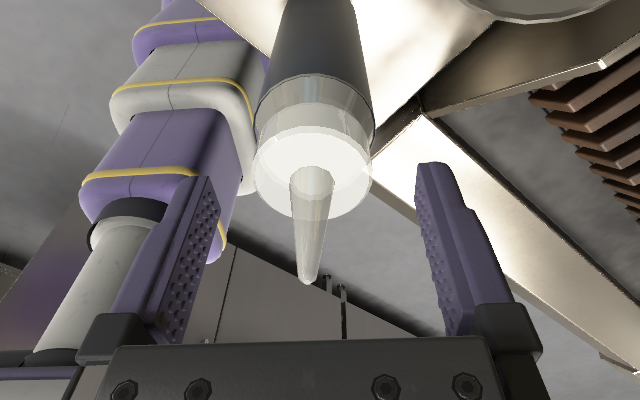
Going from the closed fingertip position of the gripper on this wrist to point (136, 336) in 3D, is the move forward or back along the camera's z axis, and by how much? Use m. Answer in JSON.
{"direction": "back", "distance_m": 0.046}

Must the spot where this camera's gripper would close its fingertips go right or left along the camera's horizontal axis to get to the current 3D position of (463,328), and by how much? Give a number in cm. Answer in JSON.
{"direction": "right", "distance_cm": 3.5}

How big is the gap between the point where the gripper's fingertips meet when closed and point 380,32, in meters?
0.175

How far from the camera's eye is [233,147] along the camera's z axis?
0.567 meters

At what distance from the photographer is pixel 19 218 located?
1.688 metres

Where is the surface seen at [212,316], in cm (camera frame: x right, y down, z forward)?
(-37.5, 40.7, 131.2)

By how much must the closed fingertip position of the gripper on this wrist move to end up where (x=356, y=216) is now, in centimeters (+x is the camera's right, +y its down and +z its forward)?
(16.2, 7.7, 151.9)

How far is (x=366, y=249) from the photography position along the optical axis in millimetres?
1799

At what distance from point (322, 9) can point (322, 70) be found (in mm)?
74

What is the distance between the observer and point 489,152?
32.4cm

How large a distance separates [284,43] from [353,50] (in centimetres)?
3.2

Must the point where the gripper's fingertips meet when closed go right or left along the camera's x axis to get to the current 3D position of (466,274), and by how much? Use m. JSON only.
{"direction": "right", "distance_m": 0.036}

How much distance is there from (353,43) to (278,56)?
39 mm

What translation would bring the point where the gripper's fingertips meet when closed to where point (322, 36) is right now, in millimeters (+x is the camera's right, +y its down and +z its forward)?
(3, -67, 35)

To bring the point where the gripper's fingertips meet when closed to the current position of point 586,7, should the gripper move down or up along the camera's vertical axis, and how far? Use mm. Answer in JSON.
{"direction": "up", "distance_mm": 60}

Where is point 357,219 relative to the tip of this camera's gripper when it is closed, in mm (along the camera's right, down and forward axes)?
(168, 91, 1531)

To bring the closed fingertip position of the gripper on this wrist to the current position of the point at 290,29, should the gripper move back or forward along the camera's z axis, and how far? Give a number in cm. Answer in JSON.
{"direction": "forward", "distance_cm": 5.2}

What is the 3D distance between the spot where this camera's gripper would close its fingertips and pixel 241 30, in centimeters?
17.8

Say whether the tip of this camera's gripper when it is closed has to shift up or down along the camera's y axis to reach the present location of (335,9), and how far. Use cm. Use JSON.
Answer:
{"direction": "up", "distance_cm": 9.7}

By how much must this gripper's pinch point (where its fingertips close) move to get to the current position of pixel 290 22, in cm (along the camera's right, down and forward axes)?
(-1.3, -8.6, 6.1)
